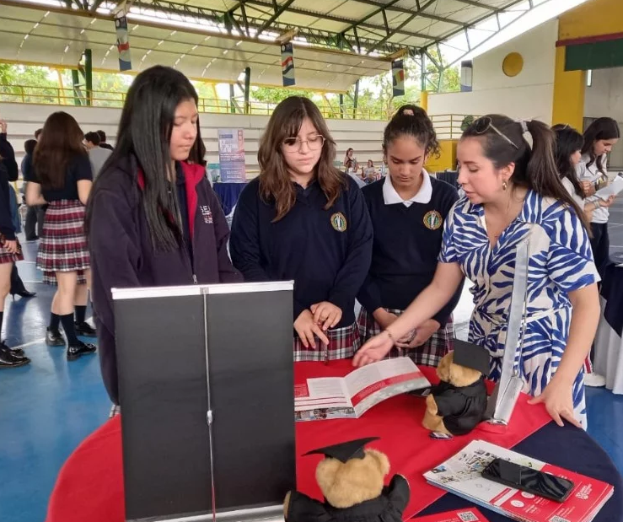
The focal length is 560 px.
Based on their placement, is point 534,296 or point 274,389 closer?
point 274,389

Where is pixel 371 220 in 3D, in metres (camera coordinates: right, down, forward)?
(0.20, -0.14, 1.92)

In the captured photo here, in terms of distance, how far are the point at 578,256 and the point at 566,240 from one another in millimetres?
47

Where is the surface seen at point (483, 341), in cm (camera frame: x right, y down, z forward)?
(48, 22, 155)

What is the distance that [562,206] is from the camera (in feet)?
4.46

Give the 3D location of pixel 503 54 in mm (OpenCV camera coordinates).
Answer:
(6289, -6753, 18176)

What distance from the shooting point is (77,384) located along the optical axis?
3485 millimetres

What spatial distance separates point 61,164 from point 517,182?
2976mm

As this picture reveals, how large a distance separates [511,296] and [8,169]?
208 inches

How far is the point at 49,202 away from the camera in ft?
12.2

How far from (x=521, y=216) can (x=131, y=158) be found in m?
0.96

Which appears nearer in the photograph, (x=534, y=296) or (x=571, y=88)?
(x=534, y=296)

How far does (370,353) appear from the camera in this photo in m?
1.49

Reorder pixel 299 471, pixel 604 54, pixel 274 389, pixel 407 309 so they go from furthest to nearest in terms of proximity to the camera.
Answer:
pixel 604 54 → pixel 407 309 → pixel 299 471 → pixel 274 389

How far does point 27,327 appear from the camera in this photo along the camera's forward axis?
4.66 metres

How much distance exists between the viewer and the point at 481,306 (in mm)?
1550

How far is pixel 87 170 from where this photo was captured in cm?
362

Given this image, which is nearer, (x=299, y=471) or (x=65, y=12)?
(x=299, y=471)

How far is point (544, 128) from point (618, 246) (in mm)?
6597

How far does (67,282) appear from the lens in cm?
382

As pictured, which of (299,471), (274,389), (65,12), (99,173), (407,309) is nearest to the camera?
(274,389)

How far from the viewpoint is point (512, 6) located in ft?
61.7

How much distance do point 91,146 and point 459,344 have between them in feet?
17.5
